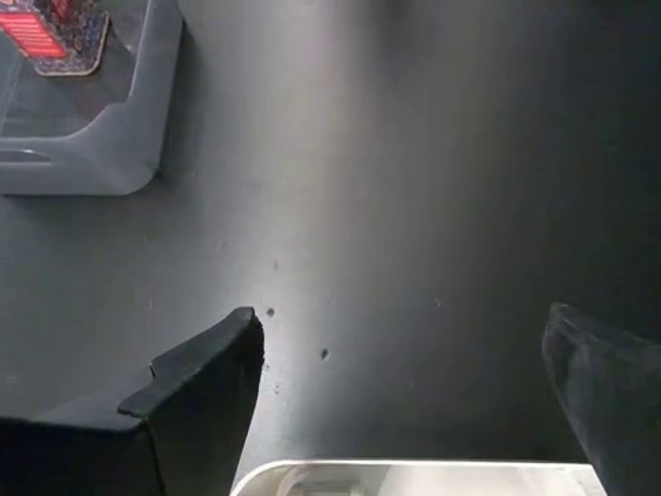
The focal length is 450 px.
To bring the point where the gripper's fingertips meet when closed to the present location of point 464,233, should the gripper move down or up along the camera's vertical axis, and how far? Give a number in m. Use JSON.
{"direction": "up", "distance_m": 0.030}

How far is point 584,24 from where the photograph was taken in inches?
14.50

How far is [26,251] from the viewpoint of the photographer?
1.054ft

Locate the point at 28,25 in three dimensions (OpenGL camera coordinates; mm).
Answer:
(-201, 149, -312)

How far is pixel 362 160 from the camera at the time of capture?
0.332m

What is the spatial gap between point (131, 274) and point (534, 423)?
0.279 m

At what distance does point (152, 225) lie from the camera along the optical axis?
0.323 meters

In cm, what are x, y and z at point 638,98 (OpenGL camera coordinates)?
(24.8, 12.1, -34.0)

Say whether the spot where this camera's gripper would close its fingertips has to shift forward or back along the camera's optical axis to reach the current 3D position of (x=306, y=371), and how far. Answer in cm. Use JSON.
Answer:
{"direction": "forward", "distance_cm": 17.4}

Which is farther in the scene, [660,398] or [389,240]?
[389,240]

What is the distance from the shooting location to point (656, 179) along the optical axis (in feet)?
1.033

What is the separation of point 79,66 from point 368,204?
24.3 centimetres

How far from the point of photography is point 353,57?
36.6cm

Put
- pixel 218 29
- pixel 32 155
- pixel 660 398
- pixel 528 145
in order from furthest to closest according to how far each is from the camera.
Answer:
pixel 218 29 → pixel 528 145 → pixel 32 155 → pixel 660 398

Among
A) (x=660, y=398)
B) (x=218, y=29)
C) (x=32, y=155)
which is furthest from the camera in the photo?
(x=218, y=29)

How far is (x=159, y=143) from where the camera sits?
1.092 feet

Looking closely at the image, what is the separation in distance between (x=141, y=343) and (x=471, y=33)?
0.350 metres

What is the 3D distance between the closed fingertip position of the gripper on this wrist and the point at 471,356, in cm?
19.2

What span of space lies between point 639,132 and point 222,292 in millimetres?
336

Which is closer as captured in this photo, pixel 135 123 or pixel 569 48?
pixel 135 123

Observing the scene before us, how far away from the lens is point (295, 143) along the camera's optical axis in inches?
13.38

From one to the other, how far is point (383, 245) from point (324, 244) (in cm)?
4.1

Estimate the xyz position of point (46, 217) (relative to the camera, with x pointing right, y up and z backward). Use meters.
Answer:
(-0.201, 0.022, -0.330)

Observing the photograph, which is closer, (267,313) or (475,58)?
(267,313)

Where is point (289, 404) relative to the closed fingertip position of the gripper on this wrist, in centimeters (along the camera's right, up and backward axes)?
(-4.3, -7.6, -16.7)

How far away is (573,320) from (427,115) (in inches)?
11.05

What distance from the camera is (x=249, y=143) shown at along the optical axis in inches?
13.46
